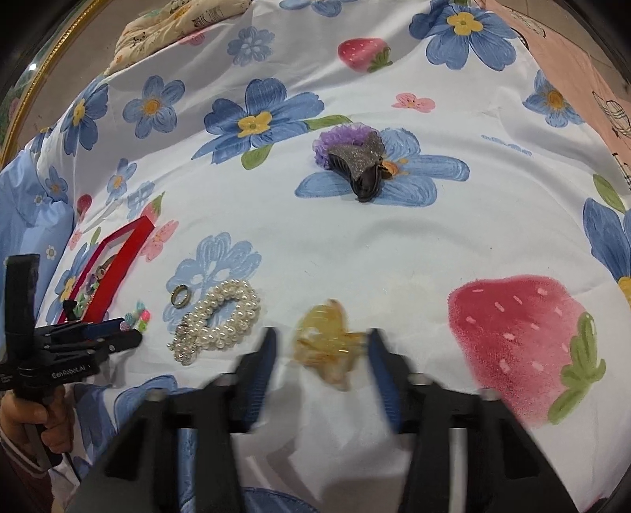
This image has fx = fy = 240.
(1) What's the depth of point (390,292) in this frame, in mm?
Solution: 146 mm.
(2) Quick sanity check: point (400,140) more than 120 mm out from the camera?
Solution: Yep
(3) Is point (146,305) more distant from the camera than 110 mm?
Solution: Yep
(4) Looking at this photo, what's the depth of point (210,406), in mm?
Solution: Approximately 63 mm.
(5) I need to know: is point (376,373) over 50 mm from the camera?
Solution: Yep
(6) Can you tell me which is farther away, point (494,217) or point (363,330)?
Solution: Point (494,217) is deeper.
